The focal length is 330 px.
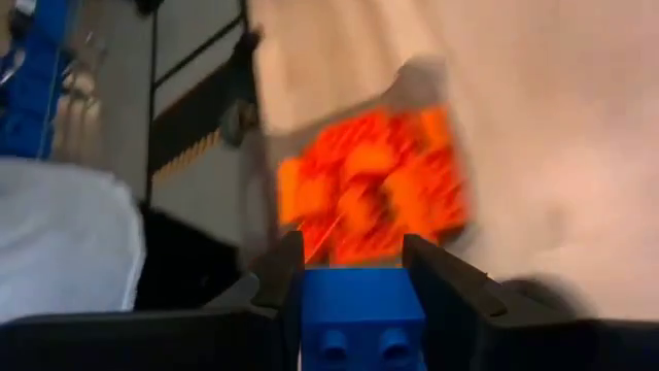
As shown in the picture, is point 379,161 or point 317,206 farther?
point 317,206

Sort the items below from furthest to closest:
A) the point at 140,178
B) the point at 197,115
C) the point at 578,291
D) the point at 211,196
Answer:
the point at 140,178, the point at 197,115, the point at 211,196, the point at 578,291

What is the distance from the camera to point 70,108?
3003 millimetres

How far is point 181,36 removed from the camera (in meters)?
2.332

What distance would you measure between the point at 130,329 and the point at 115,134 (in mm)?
2984

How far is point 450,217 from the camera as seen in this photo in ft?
0.847

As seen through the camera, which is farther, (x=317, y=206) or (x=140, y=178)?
(x=140, y=178)

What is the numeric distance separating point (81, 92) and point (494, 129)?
12.217 ft

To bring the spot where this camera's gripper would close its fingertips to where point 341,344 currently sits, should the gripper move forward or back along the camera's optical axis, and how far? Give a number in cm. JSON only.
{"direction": "back", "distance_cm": 3.1}

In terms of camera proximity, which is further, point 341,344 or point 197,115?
point 197,115

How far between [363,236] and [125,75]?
3071 mm

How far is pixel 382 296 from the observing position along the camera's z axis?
3.48 inches

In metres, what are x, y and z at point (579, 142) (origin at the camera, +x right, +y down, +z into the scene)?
(0.183, -0.034, 0.245)

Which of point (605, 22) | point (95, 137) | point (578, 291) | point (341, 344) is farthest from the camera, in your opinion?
point (95, 137)

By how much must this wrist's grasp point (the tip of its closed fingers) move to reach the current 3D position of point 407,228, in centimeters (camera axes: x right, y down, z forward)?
(4.7, 1.1, 14.5)

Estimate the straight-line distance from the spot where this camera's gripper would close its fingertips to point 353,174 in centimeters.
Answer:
16.7

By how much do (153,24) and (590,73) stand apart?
3143 mm

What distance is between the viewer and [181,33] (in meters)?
2.346

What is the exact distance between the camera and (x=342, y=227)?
0.983 ft

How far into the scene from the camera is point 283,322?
5.4 cm

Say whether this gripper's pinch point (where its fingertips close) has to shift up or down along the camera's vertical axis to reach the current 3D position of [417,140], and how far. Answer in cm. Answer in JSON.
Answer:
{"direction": "up", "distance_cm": 5.8}

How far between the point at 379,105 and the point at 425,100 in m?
0.039

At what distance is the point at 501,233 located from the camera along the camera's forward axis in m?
0.260

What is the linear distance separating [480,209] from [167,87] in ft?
7.711

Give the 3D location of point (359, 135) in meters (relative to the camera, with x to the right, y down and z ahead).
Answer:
(0.024, -0.046, 0.288)

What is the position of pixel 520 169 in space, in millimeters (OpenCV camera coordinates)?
(149, -15, 262)

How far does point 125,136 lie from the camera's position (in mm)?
2418
